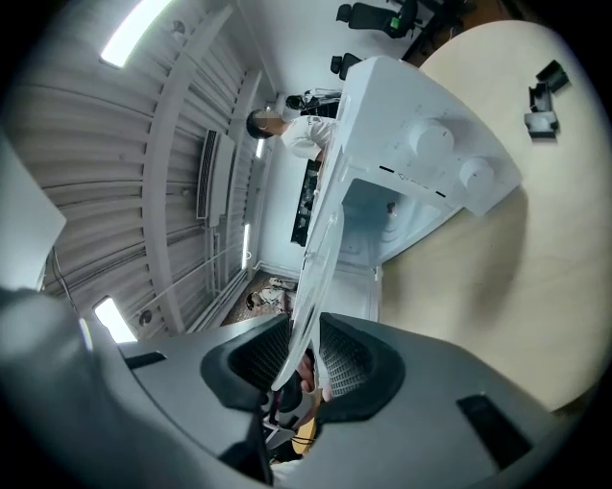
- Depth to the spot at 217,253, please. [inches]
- 108.3 inches from the camera.
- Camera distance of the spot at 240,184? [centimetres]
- About 362.9 centimetres.
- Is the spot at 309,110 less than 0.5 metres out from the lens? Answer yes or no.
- No
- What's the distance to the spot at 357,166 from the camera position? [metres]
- I'd say 0.166 metres.
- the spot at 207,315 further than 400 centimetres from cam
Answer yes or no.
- No
